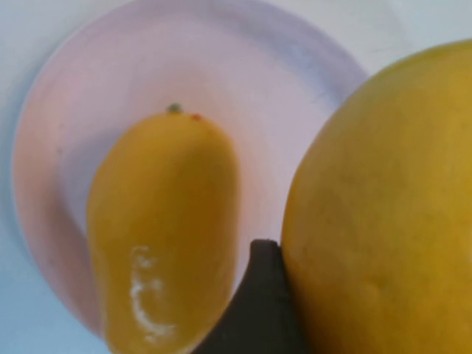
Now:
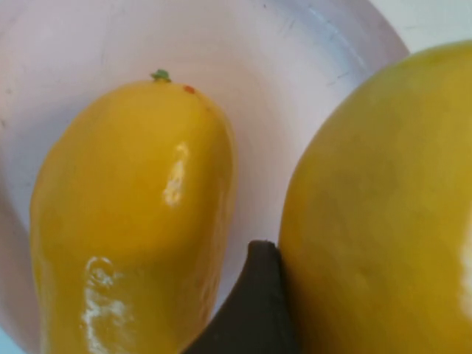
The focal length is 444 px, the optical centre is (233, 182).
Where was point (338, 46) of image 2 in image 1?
[317, 71]
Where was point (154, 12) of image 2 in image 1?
[168, 57]
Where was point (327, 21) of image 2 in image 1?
[306, 52]
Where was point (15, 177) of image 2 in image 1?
[70, 192]
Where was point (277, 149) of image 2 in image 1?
[274, 158]
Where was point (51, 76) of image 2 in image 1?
[93, 112]
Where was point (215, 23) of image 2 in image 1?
[217, 61]
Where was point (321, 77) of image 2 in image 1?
[305, 97]
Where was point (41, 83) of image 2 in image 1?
[86, 118]
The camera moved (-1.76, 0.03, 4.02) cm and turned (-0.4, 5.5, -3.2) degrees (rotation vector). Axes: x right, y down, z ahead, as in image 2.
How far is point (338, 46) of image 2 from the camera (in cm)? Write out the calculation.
In image 1: (317, 71)
Lens distortion: small
With the camera's turn undone = (317, 71) rotated by (0.4, -5.5, 3.2) degrees = (280, 73)
Shift in x = 280 − 338 = -58 px
Pixels from centre = 280 − 233 = 47 px
Depth = (focal length × move right − pixels from centre × move ahead) ÷ shift = (444 × (-1.76) − 47 × 4.02) ÷ (-58) = (-781.44 − 188.94) ÷ (-58) = -970.38 ÷ (-58) = 16.7 cm
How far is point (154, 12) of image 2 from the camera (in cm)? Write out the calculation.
In image 1: (168, 57)
Lens distortion: small
With the camera's turn undone = (168, 57) rotated by (0.4, -5.5, 3.2) degrees = (131, 47)
Shift in y = 47 − 12 = 35 px
Pixels from centre = 47 − 182 = -135 px
Depth = (focal length × move down − pixels from centre × move ahead) ÷ shift = (444 × 0.03 − (-135) × 4.02) ÷ 35 = (13.32 − (-542.7)) ÷ 35 = 556.02 ÷ 35 = 15.9 cm
